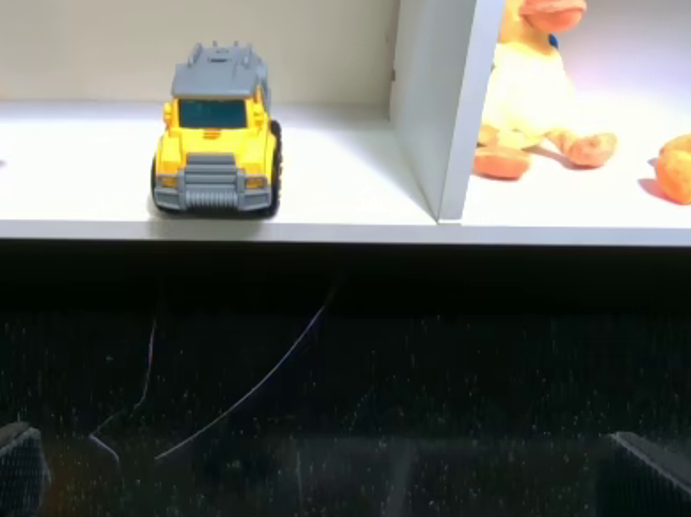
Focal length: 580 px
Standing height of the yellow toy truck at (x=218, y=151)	2.8 inches
